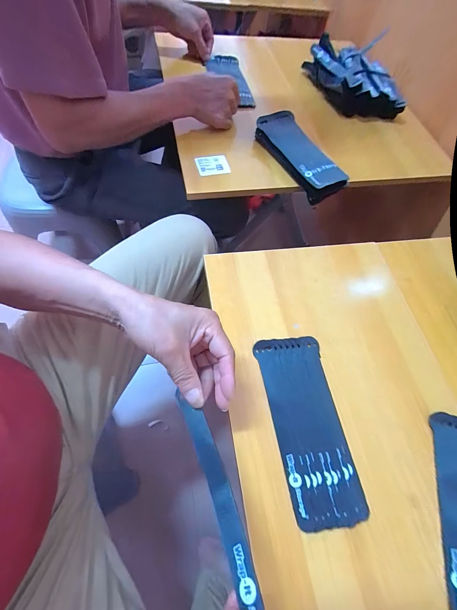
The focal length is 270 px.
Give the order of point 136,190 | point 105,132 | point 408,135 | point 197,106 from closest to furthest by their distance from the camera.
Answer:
point 105,132
point 197,106
point 136,190
point 408,135

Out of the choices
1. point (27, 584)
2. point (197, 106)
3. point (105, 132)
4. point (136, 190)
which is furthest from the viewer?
point (136, 190)

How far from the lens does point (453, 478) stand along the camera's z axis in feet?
0.997

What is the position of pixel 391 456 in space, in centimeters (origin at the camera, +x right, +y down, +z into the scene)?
(19.1, 17.8, 31.1)

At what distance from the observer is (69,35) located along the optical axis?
39.4 cm

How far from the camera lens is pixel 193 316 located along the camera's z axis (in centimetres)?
26.7

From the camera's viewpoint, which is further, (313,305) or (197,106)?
(197,106)

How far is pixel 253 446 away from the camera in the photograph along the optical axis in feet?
0.973

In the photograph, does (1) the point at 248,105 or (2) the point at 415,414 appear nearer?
(2) the point at 415,414

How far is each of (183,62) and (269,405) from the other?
823mm

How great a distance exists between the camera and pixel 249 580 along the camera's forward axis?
18.6 centimetres

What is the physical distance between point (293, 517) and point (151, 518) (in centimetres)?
67.2

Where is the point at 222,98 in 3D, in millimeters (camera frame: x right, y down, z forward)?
(-12, -397, 509)

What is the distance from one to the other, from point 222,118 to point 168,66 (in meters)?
0.305

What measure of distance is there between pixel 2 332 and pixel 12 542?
24.6 cm

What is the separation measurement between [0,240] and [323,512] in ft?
1.470

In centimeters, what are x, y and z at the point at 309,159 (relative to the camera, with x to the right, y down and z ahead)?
(15.2, -27.2, 49.5)

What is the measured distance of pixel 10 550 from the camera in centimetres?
23.1

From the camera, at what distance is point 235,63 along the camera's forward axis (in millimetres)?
675

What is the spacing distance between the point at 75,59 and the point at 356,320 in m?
0.612

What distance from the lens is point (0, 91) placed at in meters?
0.414

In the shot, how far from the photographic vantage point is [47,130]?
16.67 inches

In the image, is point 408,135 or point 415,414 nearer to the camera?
point 415,414
